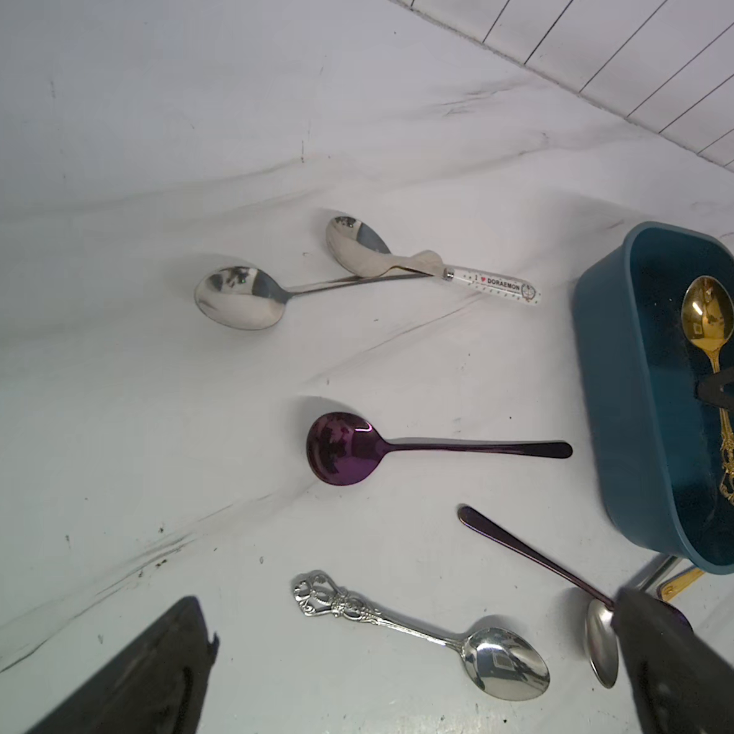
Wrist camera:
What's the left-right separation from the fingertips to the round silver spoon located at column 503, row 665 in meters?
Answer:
right: 0.061
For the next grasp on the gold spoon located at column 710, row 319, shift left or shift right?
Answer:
right
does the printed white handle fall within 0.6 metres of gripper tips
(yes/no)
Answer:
Yes.
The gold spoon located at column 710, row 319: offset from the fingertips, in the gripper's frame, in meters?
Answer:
right: 0.253, down: 0.030, forward: 0.264
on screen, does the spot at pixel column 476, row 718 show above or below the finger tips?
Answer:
Below.
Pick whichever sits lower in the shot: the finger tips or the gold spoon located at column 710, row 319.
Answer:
The finger tips.
